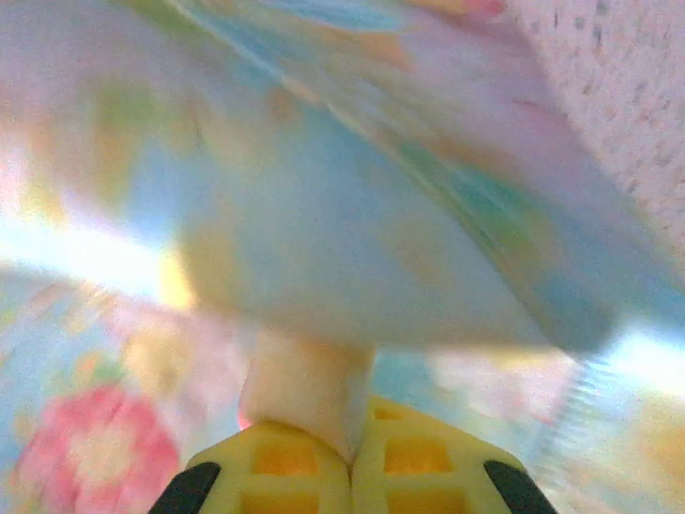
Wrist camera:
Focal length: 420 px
How much distance separates the camera from the pastel floral skirt located at (321, 214) in centimetres?
13.9 cm
Tell me if point (151, 190) is nearer to the camera than 30 cm.
yes
Work out how far point (399, 138) is from the camera's viewpoint. Answer in centimetres.
13.9 cm
What's the straight distance from the pastel floral skirt located at (321, 214) over to point (25, 471) in centimetres?
13.2 cm
